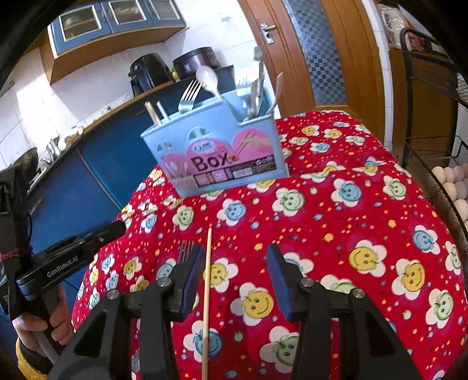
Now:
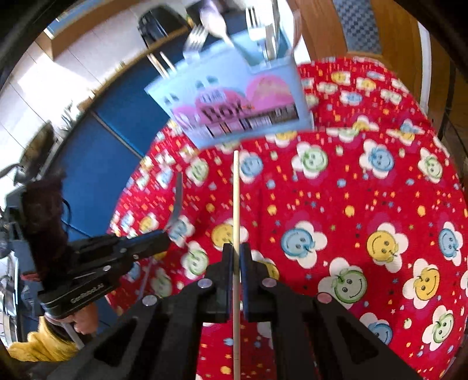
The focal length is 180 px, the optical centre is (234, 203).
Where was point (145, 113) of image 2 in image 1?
[127, 163]
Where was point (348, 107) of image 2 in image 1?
[318, 155]
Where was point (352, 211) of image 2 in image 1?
[331, 237]
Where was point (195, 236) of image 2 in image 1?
hidden
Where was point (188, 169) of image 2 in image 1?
[173, 216]
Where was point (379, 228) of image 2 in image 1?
[357, 245]
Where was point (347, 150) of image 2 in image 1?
[320, 189]
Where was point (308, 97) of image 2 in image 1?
[283, 150]
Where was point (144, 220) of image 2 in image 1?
[128, 263]
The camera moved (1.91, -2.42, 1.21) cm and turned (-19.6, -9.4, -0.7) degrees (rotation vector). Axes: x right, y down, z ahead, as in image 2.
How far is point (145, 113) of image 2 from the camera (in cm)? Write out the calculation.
Match in image 1: (127, 163)
Lens distortion: too large to triangulate
Estimated depth ≈ 57.2 cm
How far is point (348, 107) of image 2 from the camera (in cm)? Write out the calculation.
Match in image 1: (318, 155)
Lens distortion: too large to triangulate
Estimated depth ≈ 19.4 cm
